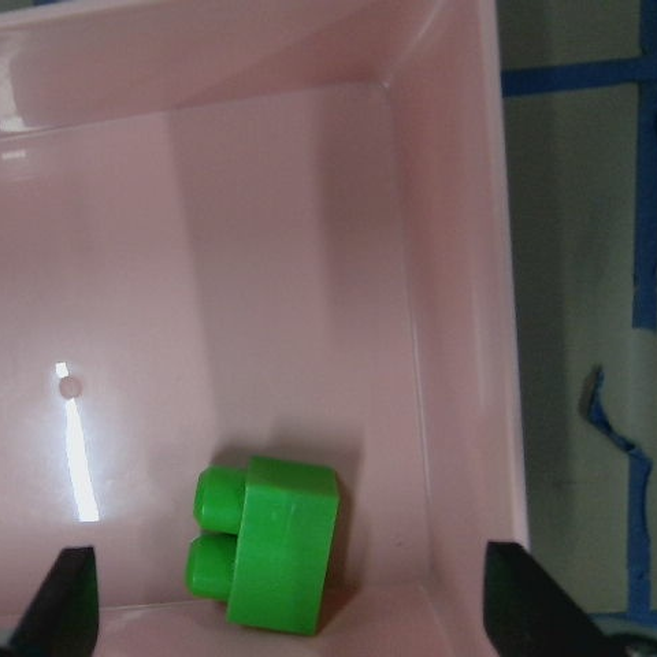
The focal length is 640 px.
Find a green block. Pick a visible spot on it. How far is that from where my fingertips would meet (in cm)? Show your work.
Where the fingertips would meet: pixel (286, 557), depth ≈ 16.0 cm
Green block: pixel (271, 512), depth ≈ 27.3 cm
Forward = object depth - fingertip depth = 27.3 - 16.0 = 11.3 cm
Right of the fingertips ≈ 0.2 cm
Down from the fingertips ≈ 2.1 cm
Total distance = √(forward² + right² + down²) = √(11.3² + 0.2² + 2.1²) = 11.5 cm
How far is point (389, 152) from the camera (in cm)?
27.5
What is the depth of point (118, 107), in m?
0.267
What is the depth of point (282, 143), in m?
0.278
